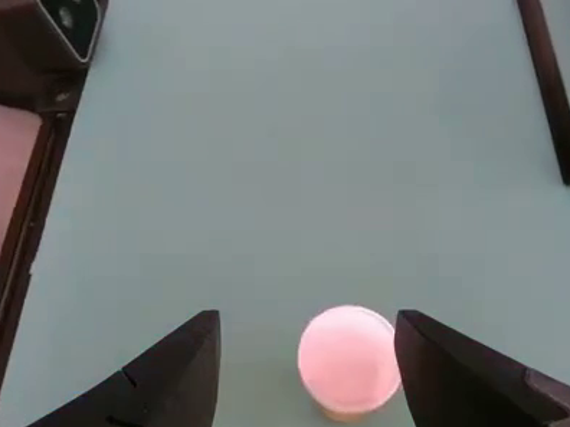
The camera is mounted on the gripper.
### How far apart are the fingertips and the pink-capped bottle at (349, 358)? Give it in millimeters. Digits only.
10

